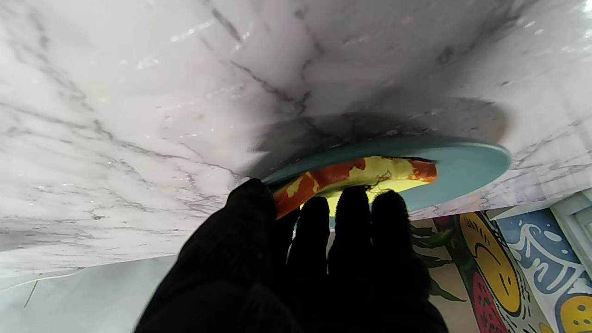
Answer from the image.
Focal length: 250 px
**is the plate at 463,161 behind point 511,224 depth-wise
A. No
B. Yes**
A.

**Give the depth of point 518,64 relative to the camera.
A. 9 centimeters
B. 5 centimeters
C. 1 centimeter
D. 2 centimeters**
A.

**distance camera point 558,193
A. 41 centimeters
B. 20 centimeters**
A.

